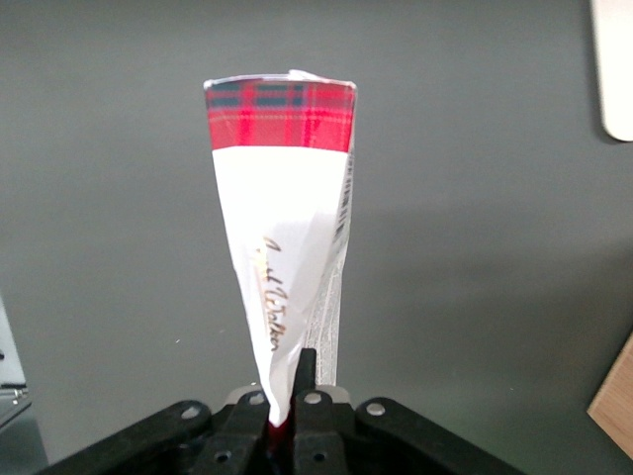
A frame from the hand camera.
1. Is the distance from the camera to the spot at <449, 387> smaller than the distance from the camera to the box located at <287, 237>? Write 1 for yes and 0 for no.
0
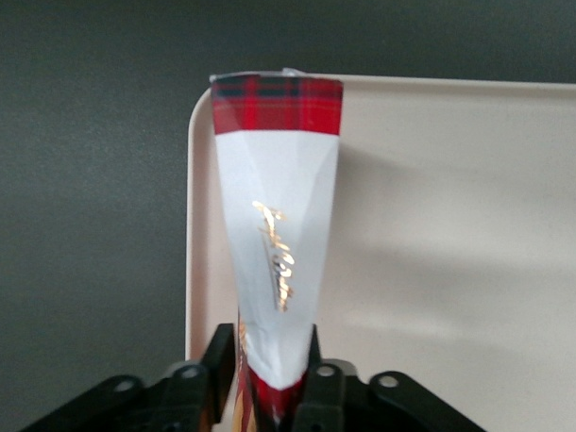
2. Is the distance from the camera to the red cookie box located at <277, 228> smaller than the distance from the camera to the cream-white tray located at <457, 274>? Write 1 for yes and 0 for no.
1
